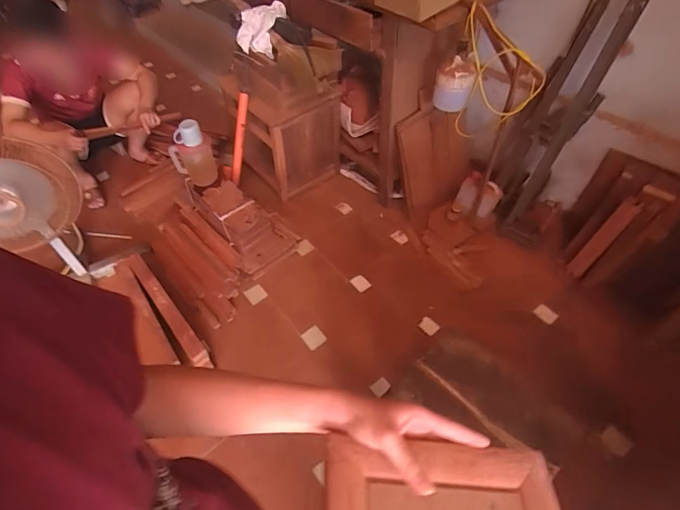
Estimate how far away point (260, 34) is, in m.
1.607
